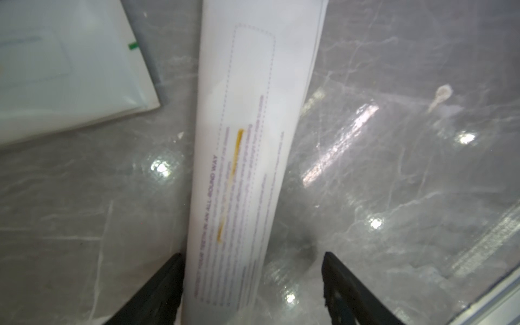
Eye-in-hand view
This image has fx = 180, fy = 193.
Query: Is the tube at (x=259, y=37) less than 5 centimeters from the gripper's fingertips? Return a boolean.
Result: false
